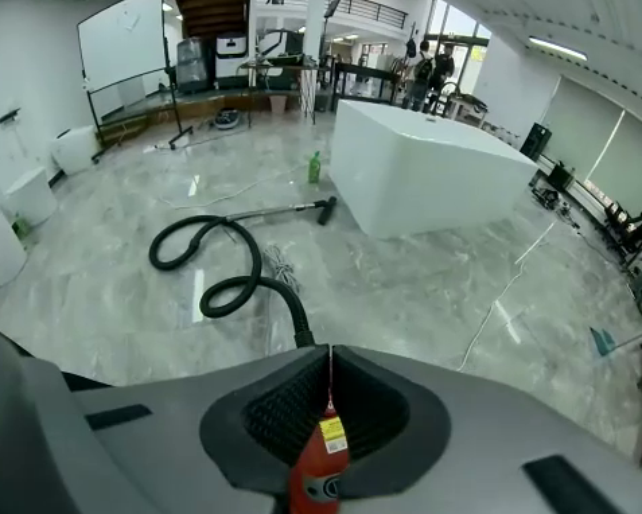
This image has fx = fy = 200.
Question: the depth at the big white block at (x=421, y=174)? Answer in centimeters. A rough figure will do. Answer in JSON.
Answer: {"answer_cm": 82}

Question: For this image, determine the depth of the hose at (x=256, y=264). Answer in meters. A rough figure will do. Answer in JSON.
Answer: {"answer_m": 0.85}

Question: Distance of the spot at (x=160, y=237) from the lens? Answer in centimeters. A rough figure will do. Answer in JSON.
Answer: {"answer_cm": 95}

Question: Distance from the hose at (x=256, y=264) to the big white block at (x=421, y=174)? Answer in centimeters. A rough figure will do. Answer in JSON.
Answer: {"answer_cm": 84}

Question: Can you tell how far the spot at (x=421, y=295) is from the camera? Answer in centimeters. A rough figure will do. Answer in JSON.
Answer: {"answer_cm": 91}

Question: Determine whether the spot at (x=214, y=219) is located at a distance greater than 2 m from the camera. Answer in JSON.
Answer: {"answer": false}

